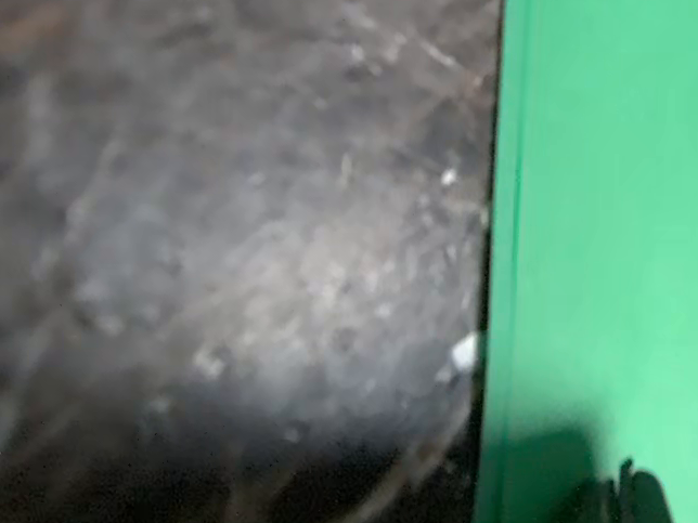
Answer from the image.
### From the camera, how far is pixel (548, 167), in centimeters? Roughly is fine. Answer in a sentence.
It's roughly 7 cm from the lens.

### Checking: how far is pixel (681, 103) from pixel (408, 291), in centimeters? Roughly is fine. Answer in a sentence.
It's about 4 cm.

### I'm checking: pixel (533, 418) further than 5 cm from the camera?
yes

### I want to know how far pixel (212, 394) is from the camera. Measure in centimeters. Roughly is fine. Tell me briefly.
Estimated at 6 cm.

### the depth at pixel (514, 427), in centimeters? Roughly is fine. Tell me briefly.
About 8 cm.

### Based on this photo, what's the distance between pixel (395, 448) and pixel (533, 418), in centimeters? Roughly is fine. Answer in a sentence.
My estimate is 2 cm.

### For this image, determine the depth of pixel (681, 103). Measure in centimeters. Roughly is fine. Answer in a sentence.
It's 8 cm away.

